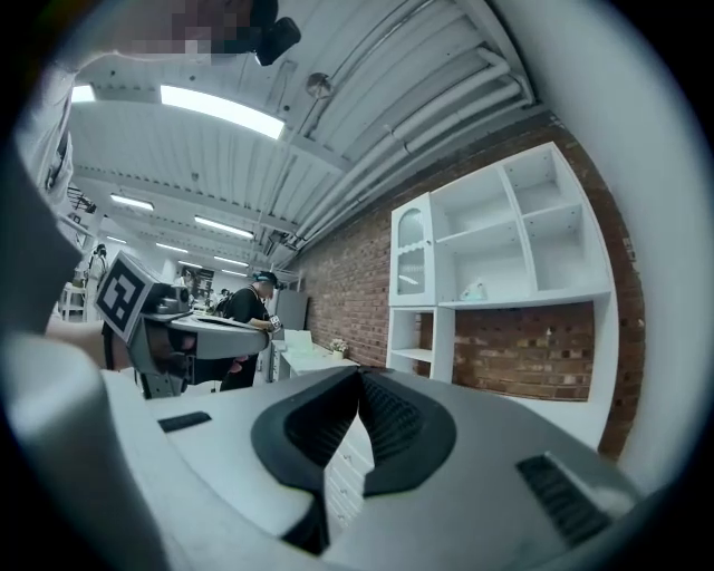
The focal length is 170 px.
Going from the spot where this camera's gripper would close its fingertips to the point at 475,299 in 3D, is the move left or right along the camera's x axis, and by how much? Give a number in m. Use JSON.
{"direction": "right", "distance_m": 0.493}

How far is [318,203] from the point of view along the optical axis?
98.73 inches

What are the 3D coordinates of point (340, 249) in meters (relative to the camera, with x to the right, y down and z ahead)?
(-0.236, -0.471, 2.240)

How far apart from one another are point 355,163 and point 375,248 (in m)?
1.075

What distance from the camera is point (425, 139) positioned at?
994mm

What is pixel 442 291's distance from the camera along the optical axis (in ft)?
2.539

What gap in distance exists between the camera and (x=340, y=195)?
6.053 ft

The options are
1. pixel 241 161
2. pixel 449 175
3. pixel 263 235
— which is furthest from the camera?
pixel 263 235

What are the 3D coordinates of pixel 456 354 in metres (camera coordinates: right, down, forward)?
(0.580, 0.413, 0.867)

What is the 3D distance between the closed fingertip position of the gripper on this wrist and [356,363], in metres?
1.607

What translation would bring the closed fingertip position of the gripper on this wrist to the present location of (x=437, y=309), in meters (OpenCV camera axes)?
(0.375, 0.065, 0.625)

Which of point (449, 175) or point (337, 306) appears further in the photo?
point (337, 306)

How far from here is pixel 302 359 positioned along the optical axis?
4.645ft

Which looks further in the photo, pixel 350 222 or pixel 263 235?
pixel 263 235

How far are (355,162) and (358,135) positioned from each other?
14.08 inches

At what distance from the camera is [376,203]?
1.791 metres

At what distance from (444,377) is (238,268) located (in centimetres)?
556.5

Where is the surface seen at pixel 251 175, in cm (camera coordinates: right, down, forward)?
(-148.9, -151.4, 187.9)

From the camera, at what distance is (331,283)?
2.260 metres

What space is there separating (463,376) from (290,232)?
11.132 ft

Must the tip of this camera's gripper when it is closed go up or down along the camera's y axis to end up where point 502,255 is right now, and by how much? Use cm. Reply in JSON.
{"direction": "up", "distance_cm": 19.7}

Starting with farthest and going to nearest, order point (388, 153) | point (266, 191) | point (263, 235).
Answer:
point (263, 235), point (266, 191), point (388, 153)

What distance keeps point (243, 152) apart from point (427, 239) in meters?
2.310

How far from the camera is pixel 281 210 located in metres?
2.728

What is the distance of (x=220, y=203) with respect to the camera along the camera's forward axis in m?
2.343

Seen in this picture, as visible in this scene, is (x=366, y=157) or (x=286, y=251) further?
(x=286, y=251)

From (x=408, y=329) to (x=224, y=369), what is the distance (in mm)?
993
